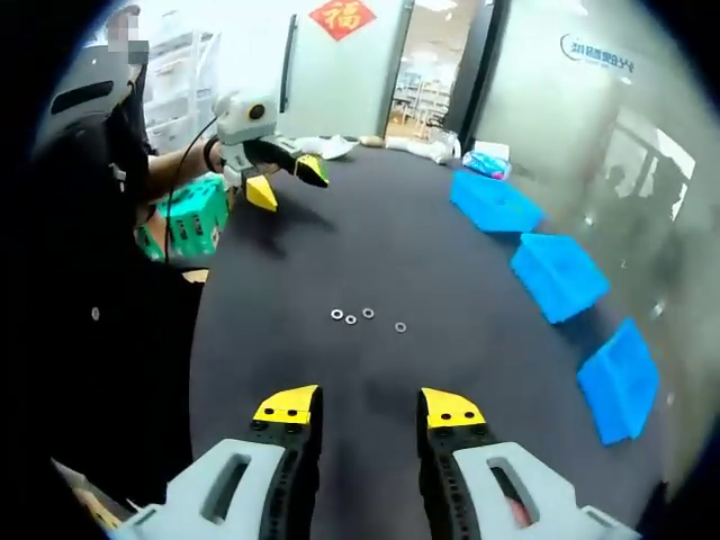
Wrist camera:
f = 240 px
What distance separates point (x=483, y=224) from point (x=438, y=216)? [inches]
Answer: 2.9 in or so.
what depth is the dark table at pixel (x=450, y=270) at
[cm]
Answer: The camera is 26.6 cm from the dark table at pixel (x=450, y=270).
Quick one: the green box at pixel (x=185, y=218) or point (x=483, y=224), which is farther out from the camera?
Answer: Probably the green box at pixel (x=185, y=218).
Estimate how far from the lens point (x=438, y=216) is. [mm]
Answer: 352 mm, roughly.
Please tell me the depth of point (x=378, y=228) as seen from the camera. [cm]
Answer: It's 29.9 cm away.
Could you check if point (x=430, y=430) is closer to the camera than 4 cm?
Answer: No
